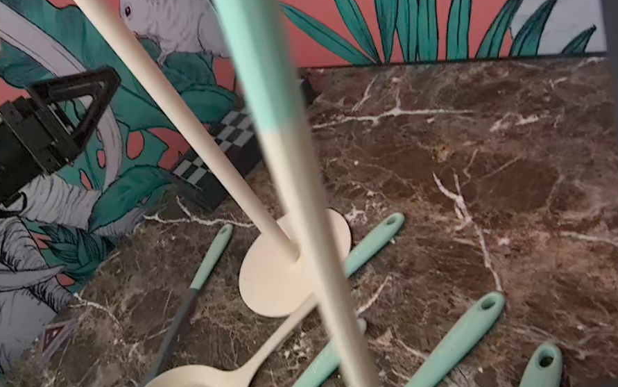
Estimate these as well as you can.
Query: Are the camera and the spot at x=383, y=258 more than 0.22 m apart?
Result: yes
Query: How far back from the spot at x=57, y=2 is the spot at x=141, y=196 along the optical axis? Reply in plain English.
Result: The range offset of the spot at x=141, y=196 beyond the spot at x=57, y=2 is 0.14 m.
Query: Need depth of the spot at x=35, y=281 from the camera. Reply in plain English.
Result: The spot at x=35, y=281 lies at roughly 0.71 m from the camera.
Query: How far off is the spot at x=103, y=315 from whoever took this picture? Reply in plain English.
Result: The estimated depth of the spot at x=103, y=315 from the camera is 0.63 m.
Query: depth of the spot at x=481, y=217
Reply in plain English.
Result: Seen from the camera, the spot at x=481, y=217 lies at a depth of 0.45 m.
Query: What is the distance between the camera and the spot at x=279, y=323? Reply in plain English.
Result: As far as I can tell, the spot at x=279, y=323 is 0.47 m from the camera.
